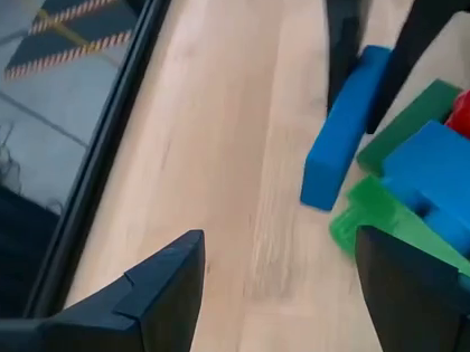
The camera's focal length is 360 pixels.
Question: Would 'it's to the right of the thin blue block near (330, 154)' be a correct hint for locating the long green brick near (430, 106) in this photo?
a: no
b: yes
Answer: b: yes

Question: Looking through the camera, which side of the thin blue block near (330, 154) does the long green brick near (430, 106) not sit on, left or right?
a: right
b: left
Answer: b: left

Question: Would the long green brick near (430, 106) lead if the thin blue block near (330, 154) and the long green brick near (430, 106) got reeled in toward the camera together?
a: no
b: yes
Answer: a: no

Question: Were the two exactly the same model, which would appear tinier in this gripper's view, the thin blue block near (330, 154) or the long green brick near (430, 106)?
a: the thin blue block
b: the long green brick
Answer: b: the long green brick

